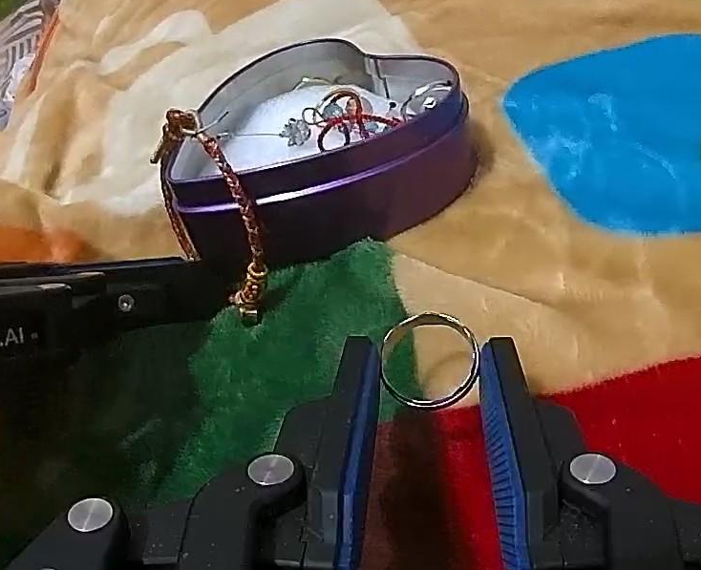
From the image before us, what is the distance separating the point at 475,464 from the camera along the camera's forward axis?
127 mm

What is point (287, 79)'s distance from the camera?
0.234m

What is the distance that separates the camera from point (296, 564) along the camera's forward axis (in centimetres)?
7.1

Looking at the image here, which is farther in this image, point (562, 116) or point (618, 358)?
point (562, 116)

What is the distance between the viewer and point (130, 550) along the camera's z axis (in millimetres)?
72

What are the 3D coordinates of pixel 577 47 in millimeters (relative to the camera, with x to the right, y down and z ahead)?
(90, -94, 209)

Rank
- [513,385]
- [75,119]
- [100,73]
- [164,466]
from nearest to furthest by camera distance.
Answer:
1. [513,385]
2. [164,466]
3. [75,119]
4. [100,73]

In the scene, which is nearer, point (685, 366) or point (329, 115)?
point (685, 366)

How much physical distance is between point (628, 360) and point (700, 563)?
0.068 m

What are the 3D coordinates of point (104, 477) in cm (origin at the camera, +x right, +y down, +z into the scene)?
(-7.5, 5.9, 16.1)

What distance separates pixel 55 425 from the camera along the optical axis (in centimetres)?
17.7

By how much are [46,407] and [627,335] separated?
0.181 m

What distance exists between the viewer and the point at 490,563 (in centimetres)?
11.3

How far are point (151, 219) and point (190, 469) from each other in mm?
111

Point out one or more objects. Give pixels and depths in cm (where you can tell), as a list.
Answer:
- silver ring (430, 360)
- plush multicoloured blanket (630, 250): 14.7 cm
- purple heart-shaped tin (344, 183): 16.5 cm

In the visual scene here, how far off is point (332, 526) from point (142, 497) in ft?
0.327

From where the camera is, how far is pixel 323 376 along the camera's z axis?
15.8cm

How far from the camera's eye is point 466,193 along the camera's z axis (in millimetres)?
185
